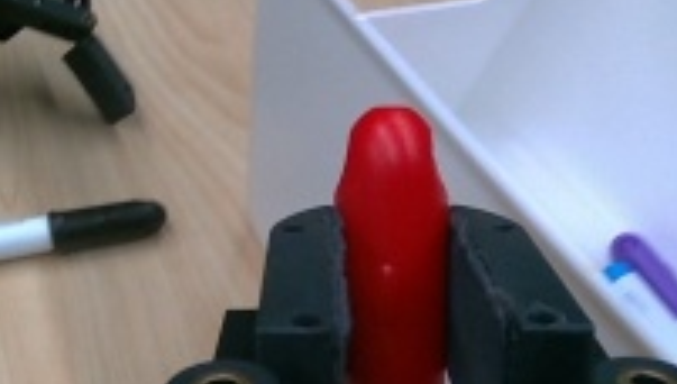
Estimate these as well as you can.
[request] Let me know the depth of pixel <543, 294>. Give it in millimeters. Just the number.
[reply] 79
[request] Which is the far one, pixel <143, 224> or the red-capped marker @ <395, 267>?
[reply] pixel <143, 224>
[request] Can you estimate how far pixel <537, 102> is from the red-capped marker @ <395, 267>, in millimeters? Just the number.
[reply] 283
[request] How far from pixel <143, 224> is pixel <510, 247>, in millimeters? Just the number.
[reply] 235
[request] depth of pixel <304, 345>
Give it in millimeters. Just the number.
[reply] 72
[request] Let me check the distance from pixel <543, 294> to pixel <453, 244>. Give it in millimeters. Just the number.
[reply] 19
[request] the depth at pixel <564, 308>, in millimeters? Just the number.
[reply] 76
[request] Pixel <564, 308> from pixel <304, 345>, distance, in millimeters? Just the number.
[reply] 27
